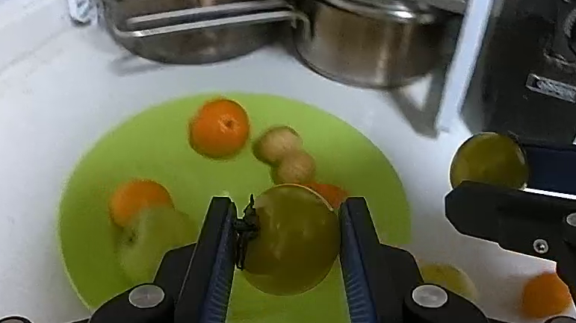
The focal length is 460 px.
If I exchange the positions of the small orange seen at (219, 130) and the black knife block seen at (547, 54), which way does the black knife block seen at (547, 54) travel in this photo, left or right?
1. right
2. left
2. left
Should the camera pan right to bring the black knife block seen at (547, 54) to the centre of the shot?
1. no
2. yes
2. yes
